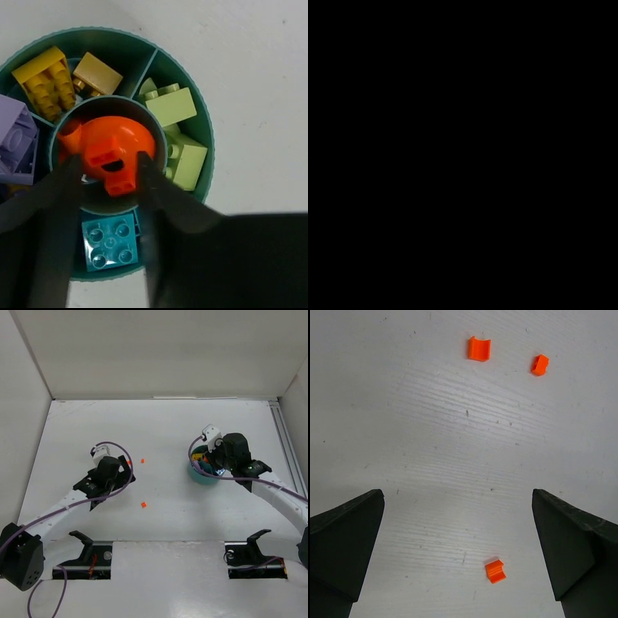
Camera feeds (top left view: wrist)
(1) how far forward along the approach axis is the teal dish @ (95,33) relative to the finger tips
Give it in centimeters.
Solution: 8.5 cm
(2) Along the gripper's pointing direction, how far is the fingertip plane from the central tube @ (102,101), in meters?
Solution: 0.033 m
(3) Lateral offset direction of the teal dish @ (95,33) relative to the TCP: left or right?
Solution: left
